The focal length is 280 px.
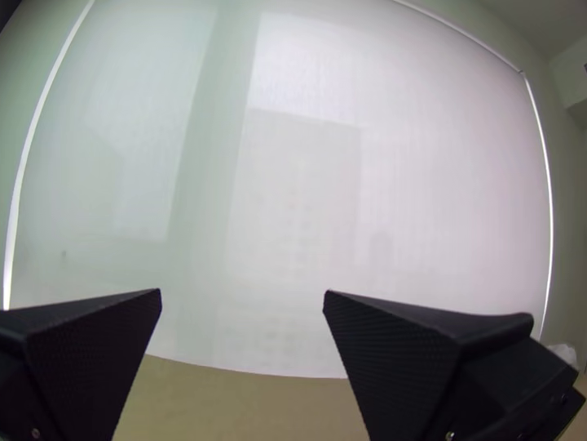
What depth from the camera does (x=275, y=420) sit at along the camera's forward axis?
0.354 metres

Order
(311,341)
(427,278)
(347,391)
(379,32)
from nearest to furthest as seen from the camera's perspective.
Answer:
(347,391) < (311,341) < (427,278) < (379,32)

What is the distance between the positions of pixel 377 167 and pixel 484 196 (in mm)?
398

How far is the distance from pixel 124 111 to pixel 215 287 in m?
0.475

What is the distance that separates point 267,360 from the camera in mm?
559

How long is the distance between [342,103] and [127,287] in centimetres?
67.0

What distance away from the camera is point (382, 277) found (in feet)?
2.070

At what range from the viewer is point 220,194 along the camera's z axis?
58.4 centimetres

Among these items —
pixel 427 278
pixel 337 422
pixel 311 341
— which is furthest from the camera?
pixel 427 278

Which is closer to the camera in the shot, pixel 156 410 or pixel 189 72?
pixel 156 410

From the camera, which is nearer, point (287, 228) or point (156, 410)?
point (156, 410)

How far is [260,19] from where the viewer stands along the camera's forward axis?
656mm

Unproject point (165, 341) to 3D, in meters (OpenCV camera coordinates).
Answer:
(-0.267, 0.266, 0.525)

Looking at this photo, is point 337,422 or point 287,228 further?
point 287,228

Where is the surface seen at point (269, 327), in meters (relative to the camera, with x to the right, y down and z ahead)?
(-0.046, 0.229, 0.571)

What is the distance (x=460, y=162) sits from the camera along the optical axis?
0.716 metres

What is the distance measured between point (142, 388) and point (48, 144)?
2.100 ft

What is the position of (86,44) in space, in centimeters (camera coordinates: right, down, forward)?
(-58.8, -54.6, 55.0)

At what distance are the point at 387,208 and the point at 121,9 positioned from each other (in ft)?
3.264

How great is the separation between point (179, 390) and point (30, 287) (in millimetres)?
496

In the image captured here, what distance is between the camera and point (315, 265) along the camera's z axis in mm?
606

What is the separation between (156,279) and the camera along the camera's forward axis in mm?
539

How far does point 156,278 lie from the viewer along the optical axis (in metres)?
0.540
